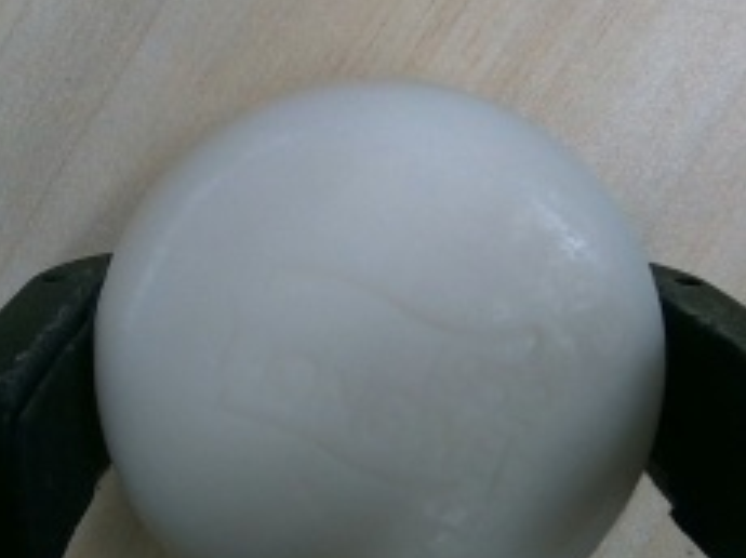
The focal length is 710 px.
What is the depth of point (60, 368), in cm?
7.4
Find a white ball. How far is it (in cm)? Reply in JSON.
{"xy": [377, 332], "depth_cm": 7.1}
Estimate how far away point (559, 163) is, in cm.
7.7
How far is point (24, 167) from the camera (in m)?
0.108
